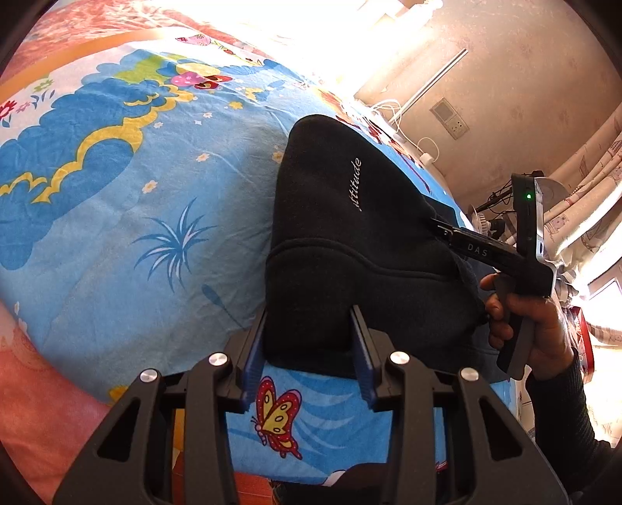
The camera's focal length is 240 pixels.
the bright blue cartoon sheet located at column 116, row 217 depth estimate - 4.3 inches
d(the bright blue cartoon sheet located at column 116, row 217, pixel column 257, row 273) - 3.9 inches
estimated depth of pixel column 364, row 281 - 5.6 inches
